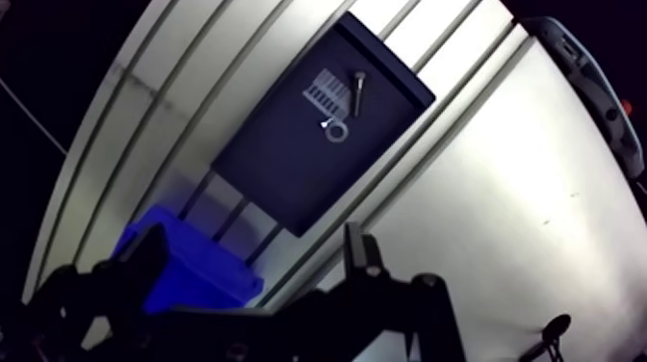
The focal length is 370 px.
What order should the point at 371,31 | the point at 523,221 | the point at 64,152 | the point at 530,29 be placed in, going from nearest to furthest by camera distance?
the point at 371,31, the point at 530,29, the point at 523,221, the point at 64,152

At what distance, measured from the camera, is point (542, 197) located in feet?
1.338

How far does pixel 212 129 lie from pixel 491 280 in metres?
0.403

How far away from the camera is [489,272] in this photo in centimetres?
44.7

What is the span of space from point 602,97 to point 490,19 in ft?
0.591

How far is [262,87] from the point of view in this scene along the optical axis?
37.0 cm

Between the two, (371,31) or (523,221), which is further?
(523,221)

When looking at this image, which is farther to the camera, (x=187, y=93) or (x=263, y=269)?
(x=263, y=269)

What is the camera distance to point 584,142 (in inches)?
15.02

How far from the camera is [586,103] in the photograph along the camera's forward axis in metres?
0.369

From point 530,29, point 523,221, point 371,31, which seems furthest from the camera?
point 523,221

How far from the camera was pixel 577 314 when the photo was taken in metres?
0.491

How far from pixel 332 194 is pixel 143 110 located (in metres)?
0.233

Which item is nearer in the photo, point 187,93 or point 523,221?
point 187,93

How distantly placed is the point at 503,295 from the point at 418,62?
33.8 cm

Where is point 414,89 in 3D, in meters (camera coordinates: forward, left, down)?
(0.348, -0.094, -0.101)

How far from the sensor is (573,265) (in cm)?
45.2

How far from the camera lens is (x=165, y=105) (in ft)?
1.223

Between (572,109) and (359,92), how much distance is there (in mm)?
269

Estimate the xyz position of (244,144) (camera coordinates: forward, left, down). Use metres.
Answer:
(0.386, 0.080, -0.049)

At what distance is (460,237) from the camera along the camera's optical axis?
1.398ft

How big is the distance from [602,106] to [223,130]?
0.463 metres

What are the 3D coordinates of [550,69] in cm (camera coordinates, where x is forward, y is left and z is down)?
(35.0, -26.7, -14.1)
